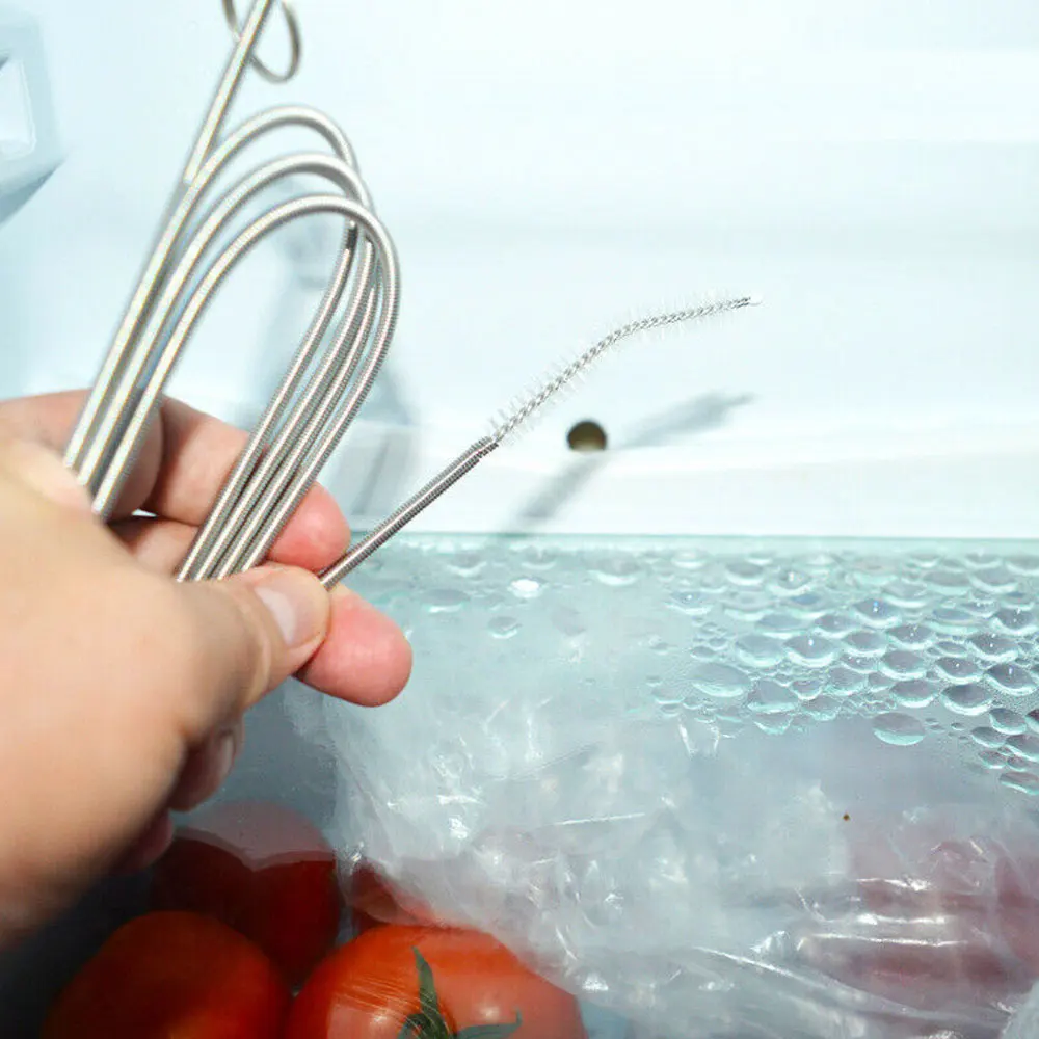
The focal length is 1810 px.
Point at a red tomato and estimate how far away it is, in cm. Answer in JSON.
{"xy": [258, 880], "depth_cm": 56.7}
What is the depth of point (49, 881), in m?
0.429
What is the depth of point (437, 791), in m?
0.598
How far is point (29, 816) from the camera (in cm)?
41.7
